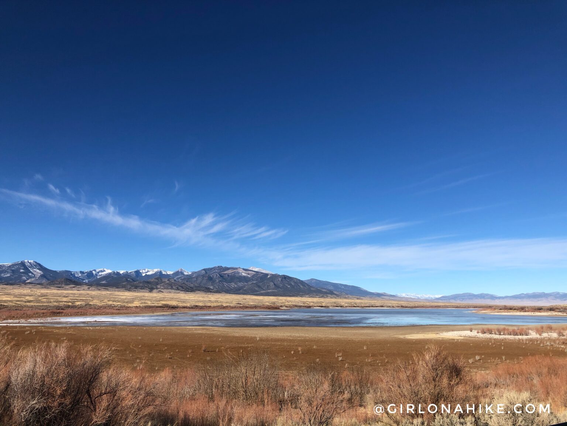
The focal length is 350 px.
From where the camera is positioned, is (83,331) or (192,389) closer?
(192,389)

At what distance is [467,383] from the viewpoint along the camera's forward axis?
9617 mm

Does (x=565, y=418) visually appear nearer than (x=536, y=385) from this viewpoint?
Yes

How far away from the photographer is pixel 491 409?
862 cm

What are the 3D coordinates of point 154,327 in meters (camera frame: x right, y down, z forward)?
(-16.07, 14.27, 43.28)

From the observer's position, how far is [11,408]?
6555 mm

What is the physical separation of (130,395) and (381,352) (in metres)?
21.9

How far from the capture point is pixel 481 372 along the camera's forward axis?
17.8 meters

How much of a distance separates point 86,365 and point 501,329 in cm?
4840

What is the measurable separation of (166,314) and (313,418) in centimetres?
7405

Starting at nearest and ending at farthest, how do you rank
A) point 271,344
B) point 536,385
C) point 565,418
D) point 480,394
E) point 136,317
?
point 565,418 < point 480,394 < point 536,385 < point 271,344 < point 136,317

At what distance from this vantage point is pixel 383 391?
11.2m

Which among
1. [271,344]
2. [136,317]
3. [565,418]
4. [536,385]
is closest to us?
[565,418]

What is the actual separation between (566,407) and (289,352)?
665 inches

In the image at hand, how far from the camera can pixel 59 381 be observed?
6.52 m

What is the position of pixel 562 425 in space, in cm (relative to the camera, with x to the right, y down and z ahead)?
(299, 228, 372)

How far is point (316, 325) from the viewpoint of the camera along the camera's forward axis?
53.2 meters

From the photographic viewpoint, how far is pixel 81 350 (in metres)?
8.14

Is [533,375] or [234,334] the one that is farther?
[234,334]

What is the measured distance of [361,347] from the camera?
28125 mm

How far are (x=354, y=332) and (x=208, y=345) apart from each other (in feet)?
67.2

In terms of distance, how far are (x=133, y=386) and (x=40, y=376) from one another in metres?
2.08

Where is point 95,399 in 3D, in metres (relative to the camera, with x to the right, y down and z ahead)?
(-3.83, 3.78, 7.04)
